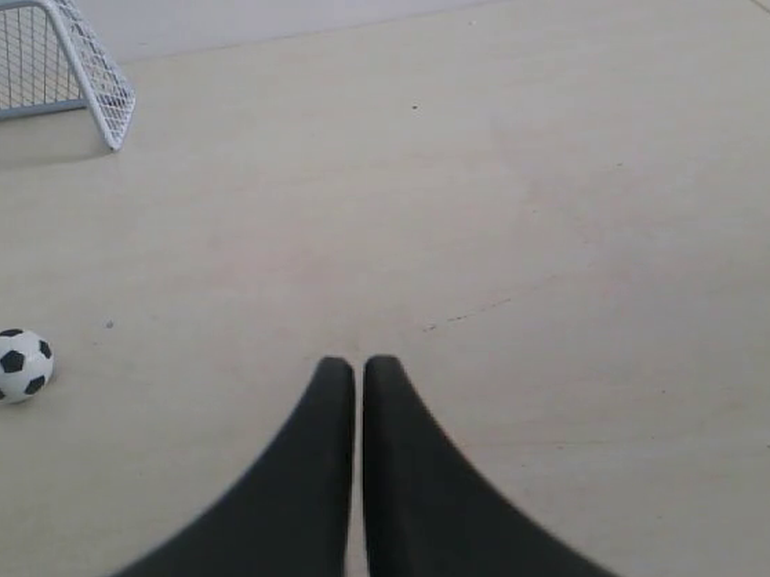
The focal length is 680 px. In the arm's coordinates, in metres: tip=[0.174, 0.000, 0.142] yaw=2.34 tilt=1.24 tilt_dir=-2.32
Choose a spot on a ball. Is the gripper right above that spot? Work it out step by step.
Ball: at (15, 365)
Spot straight below the gripper: below the picture
Offset right in the picture ≈ -0.185 m
Offset up in the picture ≈ 0.136 m
Picture right, in the arm's axes = (cos(yaw), sin(yaw)) = (cos(2.34), sin(2.34)) = (-0.696, 0.718)
Picture up, in the arm's axes = (-sin(yaw), cos(yaw)) = (-0.718, -0.696)
Move = offset right × picture right + offset up × picture up = -0.185 × (-0.696, 0.718) + 0.136 × (-0.718, -0.696) = (0.031, -0.227) m
Target = tip + move = (0.174, 0.000) + (0.031, -0.227) = (0.205, -0.227) m
Length of the move = √(0.031² + (-0.227)²) = 0.229 m
Lined up (within 0.02 m)? 0.229 ≥ 0.02, so no
